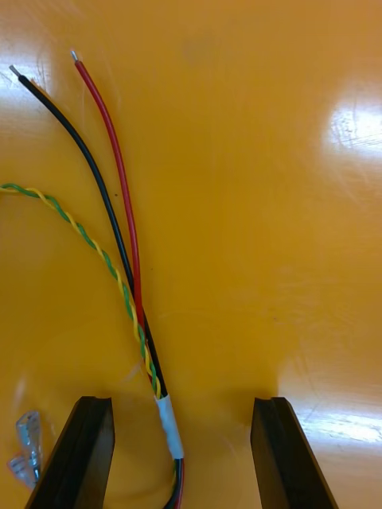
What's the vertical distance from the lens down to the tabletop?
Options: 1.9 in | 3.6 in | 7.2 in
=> 3.6 in
